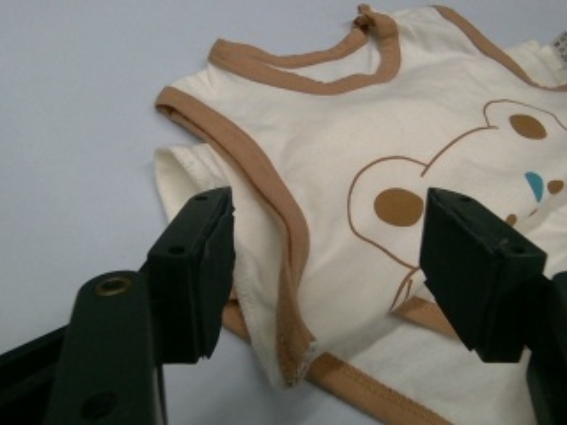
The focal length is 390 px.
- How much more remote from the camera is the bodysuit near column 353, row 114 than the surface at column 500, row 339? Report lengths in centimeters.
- 11.8 centimetres.
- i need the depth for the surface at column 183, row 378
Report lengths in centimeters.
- Roughly 12.8 centimetres from the viewpoint.
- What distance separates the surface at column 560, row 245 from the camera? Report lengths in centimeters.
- It's 18.2 centimetres away.
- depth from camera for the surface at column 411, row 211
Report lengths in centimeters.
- Maybe 16.1 centimetres.
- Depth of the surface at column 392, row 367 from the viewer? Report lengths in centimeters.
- 13.9 centimetres or so.
